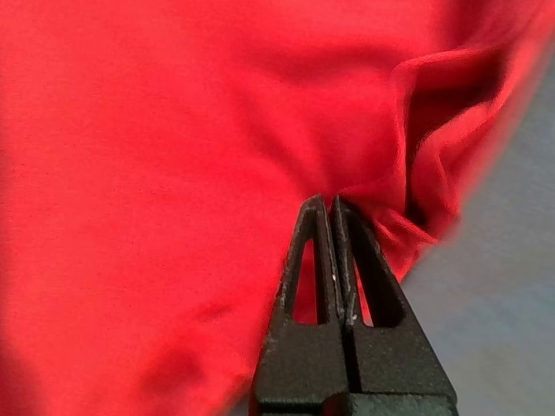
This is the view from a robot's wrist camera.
In camera coordinates, the point at (456, 18) has a depth of 11.5 cm.
From the point at (456, 18) to the point at (363, 46) it is 3.1 cm.
The point at (1, 211) sits 13.3 cm from the camera.
For the point at (20, 348) versus the point at (363, 46), the deeper object is the point at (20, 348).
In this image, the depth of the point at (469, 96) is roughly 11.8 cm.
The 3D distance between the point at (1, 211) and the point at (47, 80) comes to 4.8 cm.
Seen from the camera, the point at (47, 80) lies at a depth of 12.8 cm.
The point at (2, 129) appears at a camera distance of 13.0 cm.
